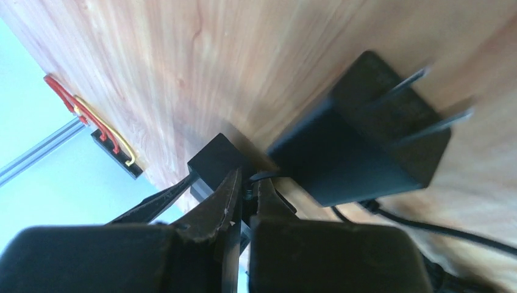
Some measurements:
Is the power adapter seen at (360,152) more than 9 cm wide, edge to edge?
=> nope
